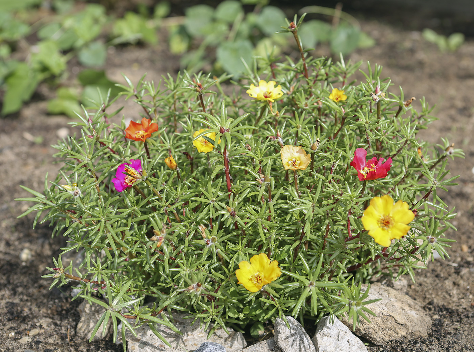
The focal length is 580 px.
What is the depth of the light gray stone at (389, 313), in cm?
54.5
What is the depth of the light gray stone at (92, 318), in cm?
57.5
